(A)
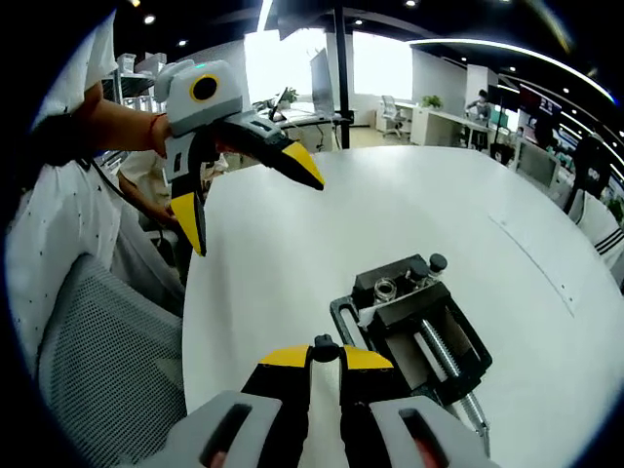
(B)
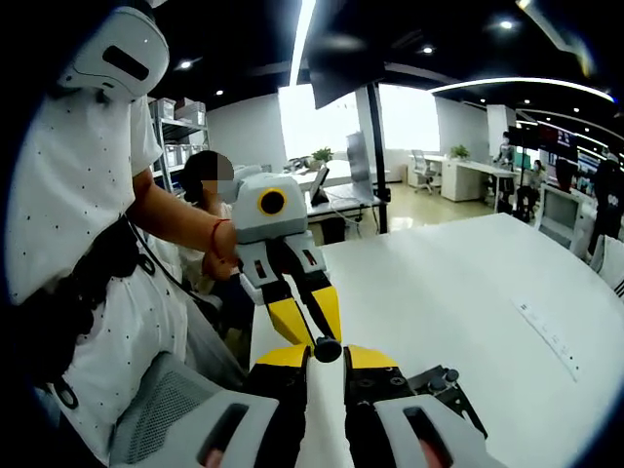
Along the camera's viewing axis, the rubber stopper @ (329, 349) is 0.12 m out.
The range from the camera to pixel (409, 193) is 4.31 m.
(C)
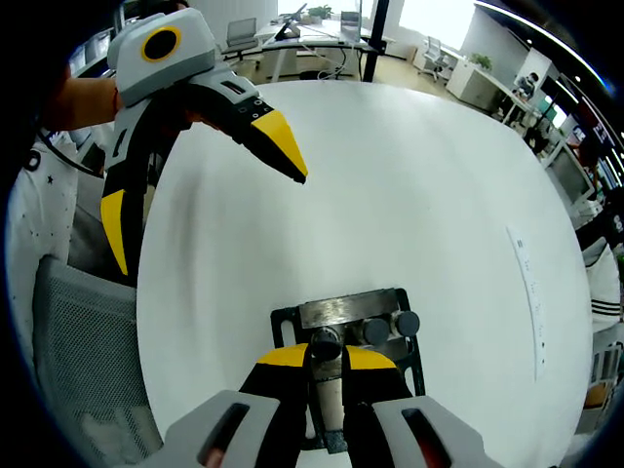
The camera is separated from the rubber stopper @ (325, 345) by 0.12 m.
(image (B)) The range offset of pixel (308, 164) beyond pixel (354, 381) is 2.93 m.
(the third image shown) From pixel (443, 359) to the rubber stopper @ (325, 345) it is 0.17 m.
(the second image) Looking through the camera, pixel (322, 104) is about 0.91 m away.
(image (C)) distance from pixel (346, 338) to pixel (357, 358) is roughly 0.06 m
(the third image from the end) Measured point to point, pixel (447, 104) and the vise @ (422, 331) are 6.45 m apart.
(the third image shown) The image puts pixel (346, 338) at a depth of 0.15 m.
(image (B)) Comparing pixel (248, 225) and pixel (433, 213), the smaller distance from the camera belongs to pixel (248, 225).
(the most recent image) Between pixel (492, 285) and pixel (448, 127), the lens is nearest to pixel (492, 285).
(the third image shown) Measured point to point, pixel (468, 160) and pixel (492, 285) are 0.26 m apart.
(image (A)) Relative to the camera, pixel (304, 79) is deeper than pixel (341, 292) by 3.06 m.
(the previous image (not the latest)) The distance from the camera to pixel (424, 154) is 4.15 m.
